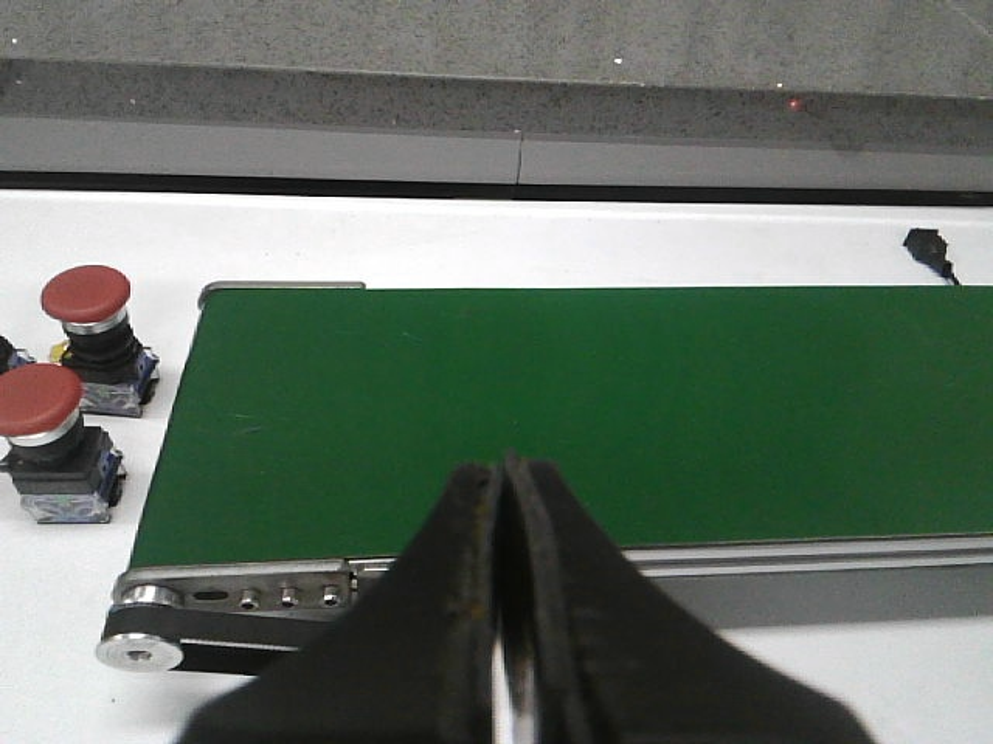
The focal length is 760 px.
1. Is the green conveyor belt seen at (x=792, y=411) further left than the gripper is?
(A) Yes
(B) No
(B)
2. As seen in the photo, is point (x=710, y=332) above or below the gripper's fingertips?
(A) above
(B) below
(A)
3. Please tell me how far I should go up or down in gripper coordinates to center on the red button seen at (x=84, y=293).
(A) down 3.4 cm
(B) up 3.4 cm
(A)
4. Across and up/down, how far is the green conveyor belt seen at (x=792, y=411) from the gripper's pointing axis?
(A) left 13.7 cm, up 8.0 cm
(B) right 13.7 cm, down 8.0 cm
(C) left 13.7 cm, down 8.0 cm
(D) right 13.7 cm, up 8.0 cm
(B)
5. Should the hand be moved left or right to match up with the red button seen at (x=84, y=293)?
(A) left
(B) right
(A)
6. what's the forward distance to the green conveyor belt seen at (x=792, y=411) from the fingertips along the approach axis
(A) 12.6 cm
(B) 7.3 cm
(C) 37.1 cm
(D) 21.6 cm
(D)
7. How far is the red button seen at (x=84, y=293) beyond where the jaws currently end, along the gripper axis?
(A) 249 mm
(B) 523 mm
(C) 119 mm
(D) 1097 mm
(A)
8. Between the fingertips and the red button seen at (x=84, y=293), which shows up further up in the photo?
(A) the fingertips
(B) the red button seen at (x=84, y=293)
(B)
